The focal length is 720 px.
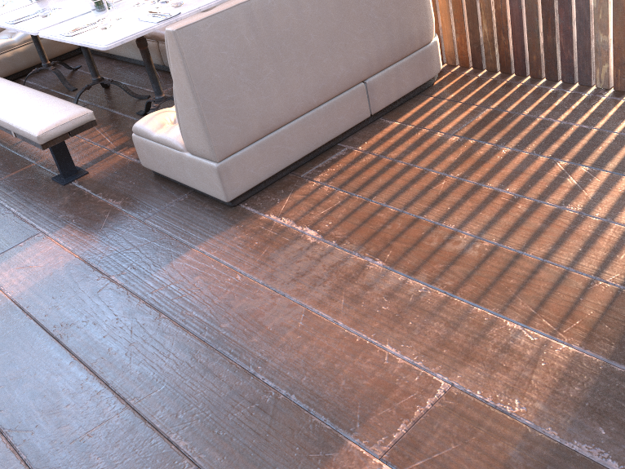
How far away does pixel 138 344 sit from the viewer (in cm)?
263

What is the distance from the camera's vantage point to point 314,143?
349cm

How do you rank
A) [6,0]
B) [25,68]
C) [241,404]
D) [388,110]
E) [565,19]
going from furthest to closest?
[25,68] > [6,0] > [388,110] > [565,19] > [241,404]

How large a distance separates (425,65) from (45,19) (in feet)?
7.54

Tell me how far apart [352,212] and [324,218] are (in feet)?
0.39

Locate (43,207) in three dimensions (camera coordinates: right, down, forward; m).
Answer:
(-1.36, -0.14, 3.73)

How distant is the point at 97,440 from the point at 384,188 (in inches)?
61.0

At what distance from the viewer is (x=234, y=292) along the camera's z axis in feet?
9.05

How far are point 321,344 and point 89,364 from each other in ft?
2.72

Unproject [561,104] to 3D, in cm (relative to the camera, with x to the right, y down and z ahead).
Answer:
(123, -64, 347)

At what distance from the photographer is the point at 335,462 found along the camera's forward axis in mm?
2005

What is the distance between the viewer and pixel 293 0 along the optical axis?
3167 mm

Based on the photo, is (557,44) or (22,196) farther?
(22,196)

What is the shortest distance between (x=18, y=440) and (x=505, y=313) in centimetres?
158

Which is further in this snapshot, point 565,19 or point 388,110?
point 388,110

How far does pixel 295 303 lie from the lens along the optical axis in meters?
2.63

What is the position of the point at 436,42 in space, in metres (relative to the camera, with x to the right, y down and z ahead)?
(0.69, -1.07, 3.92)

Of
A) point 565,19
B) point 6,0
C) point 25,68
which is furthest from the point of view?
point 25,68

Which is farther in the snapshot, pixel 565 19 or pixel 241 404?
pixel 565 19

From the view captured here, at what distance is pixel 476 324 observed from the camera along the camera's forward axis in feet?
7.62

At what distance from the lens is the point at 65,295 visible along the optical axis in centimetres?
300

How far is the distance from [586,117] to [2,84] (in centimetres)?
331

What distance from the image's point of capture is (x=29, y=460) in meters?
2.27
